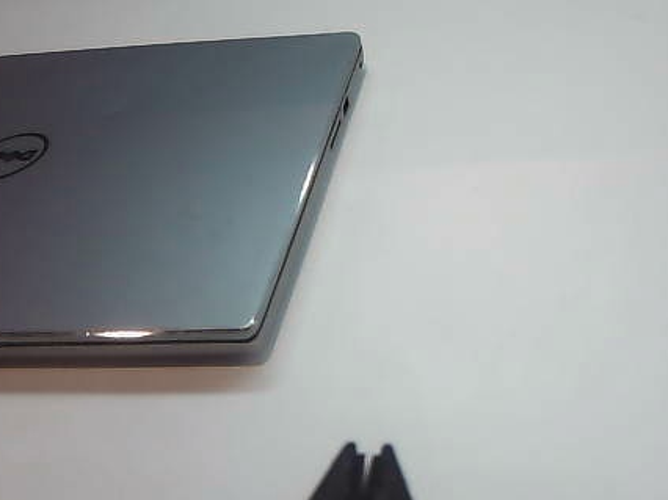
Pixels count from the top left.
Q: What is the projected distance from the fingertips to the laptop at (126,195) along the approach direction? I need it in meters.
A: 0.209 m
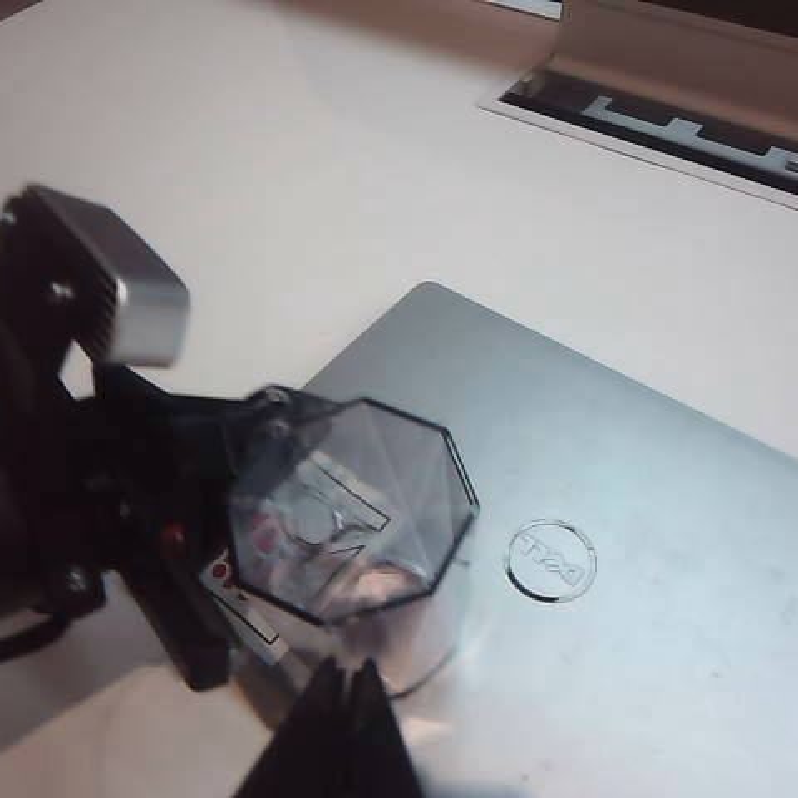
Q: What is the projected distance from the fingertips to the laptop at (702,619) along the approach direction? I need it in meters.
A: 0.161 m
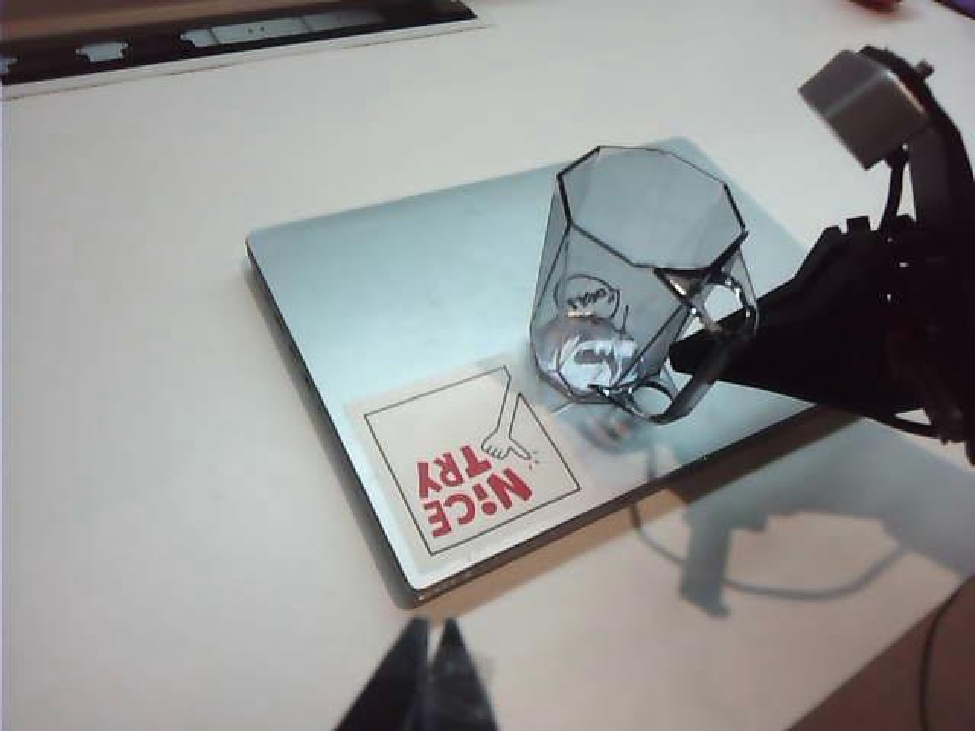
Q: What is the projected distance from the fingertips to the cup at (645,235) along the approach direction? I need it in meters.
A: 0.238 m
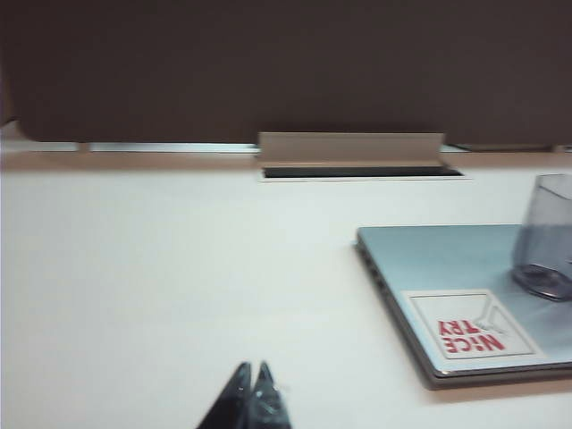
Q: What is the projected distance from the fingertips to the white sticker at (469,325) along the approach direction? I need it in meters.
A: 0.199 m
